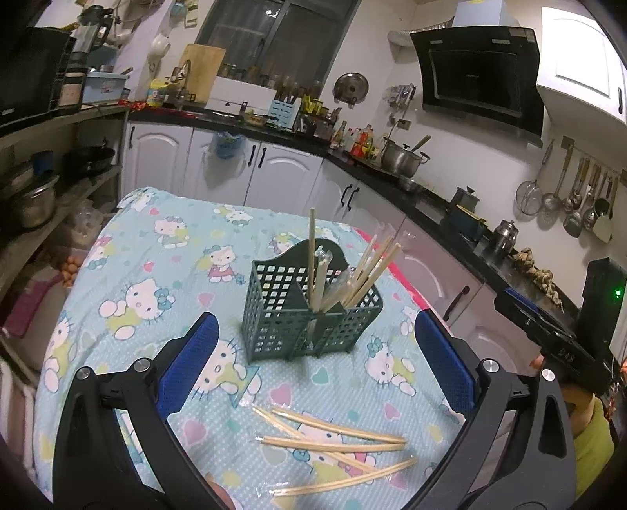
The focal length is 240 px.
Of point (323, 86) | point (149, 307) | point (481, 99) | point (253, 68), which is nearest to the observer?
point (149, 307)

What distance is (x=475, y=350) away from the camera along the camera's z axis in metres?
0.519

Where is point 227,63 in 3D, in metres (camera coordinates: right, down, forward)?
(-0.667, -1.444, 1.377)

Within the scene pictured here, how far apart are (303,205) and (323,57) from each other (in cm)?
135.2

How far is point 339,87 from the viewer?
5.498 feet

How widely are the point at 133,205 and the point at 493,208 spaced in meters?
1.458

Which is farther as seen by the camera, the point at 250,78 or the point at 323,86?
the point at 323,86

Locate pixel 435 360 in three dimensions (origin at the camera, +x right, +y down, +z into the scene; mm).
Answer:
(53, 48, 87)

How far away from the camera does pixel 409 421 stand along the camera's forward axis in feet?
0.902

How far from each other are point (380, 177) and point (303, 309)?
39.92 inches

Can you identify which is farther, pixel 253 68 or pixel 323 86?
pixel 323 86

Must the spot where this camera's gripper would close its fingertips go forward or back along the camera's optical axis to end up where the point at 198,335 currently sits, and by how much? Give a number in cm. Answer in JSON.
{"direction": "back", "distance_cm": 4.0}

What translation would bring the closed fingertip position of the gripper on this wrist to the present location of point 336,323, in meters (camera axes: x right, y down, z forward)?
(0.032, 0.064, 0.183)

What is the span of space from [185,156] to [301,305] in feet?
4.196

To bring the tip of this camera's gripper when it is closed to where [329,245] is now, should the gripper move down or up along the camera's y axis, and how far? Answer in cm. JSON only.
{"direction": "up", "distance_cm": 4.0}

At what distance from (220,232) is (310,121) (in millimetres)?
1541

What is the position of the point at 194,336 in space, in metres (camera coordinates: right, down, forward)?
(-0.050, 0.036, 0.088)

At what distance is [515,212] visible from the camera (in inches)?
33.25

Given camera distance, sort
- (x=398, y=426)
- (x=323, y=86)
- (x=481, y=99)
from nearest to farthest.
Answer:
(x=398, y=426)
(x=481, y=99)
(x=323, y=86)

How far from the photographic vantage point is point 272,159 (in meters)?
1.372

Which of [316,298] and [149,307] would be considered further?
[149,307]

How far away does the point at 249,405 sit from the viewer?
240 mm

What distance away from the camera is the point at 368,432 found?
9.70 inches

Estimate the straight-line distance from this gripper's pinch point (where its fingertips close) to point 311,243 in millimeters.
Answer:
177

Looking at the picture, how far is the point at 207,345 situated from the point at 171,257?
38.4 centimetres

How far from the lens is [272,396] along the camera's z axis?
26.4 cm

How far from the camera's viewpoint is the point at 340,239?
29.29 inches
